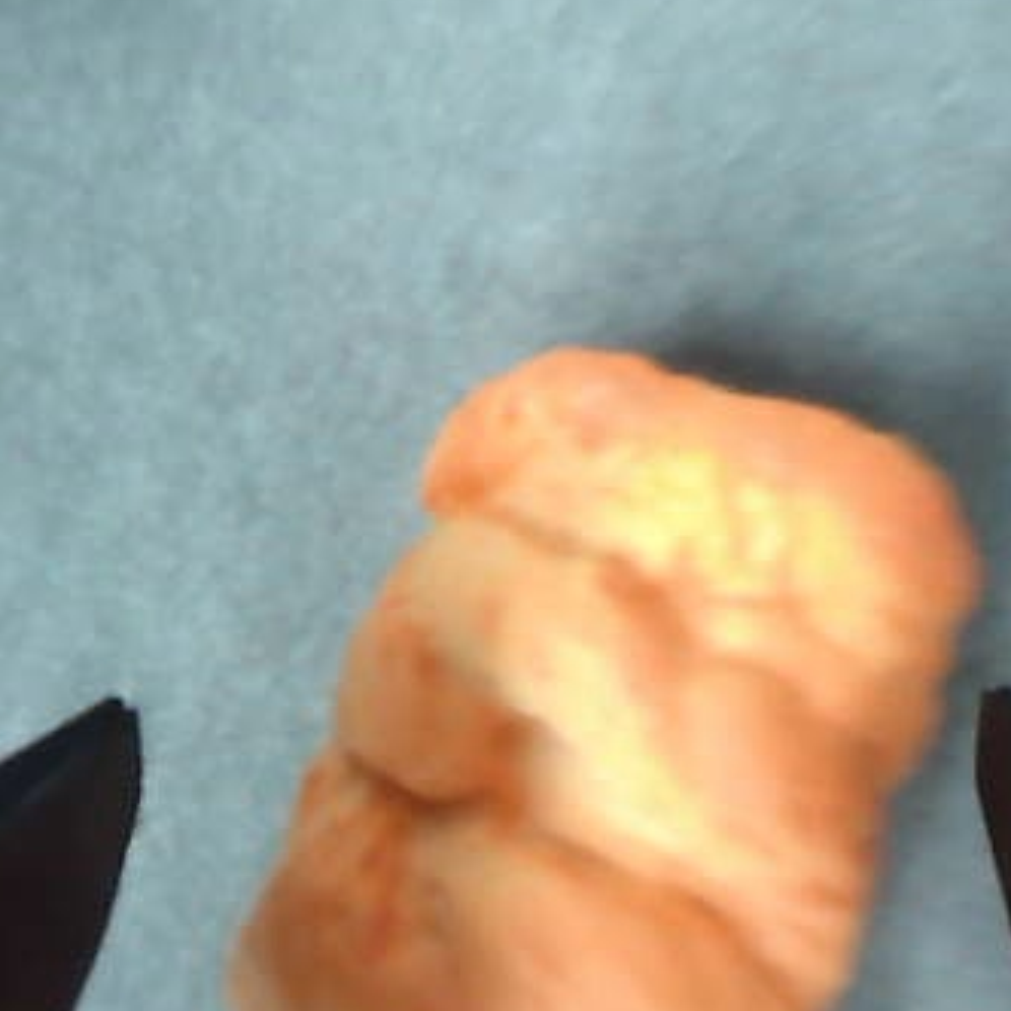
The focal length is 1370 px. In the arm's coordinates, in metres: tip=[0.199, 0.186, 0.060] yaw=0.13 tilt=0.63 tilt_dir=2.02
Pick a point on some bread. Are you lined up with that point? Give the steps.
Bread: pixel (625, 750)
Where the gripper would land if lowered straight down: (568, 739)
Offset right in the image ≈ 0.006 m
Offset up in the image ≈ -0.001 m
Image right, in the arm's axes = (cos(yaw), sin(yaw)) = (cos(0.13), sin(0.13)) = (0.992, 0.130)
Image up, in the arm's axes = (-sin(yaw), cos(yaw)) = (-0.130, 0.992)
Move = offset right × image right + offset up × image up = 0.006 × (0.992, 0.130) + (-0.001) × (-0.130, 0.992) = (0.006, 0.000) m
New position = tip + move = (0.199, 0.186) + (0.006, 0.000) = (0.205, 0.186) m
Length of the move = √(0.006² + 0.000²) = 0.006 m
Lined up (within 0.02 m)? 0.006 < 0.02, so yes
